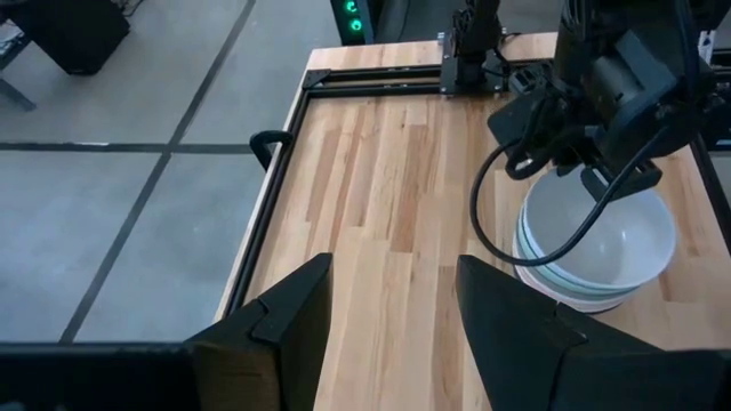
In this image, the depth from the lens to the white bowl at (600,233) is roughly 0.45m.
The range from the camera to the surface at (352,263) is 0.63m.
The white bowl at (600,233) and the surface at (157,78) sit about 3.04m from each other.
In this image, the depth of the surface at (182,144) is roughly 2.22m.
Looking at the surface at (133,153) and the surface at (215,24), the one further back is the surface at (215,24).
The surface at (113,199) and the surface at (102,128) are 0.72m apart.
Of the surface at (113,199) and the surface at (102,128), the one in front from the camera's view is the surface at (113,199).
